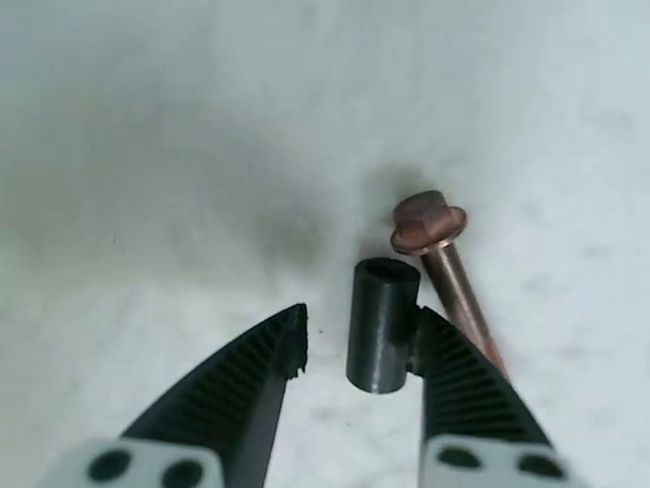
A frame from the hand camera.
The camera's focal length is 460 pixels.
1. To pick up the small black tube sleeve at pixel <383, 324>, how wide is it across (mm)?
18 millimetres
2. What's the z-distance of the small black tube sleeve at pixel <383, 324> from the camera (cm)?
11.7 centimetres
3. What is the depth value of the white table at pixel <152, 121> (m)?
0.117 metres
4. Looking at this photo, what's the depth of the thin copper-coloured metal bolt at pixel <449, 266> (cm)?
12.4 centimetres
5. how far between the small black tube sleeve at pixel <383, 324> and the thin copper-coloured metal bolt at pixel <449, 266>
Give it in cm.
2.4 centimetres
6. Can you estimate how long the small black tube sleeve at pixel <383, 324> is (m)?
0.037 metres
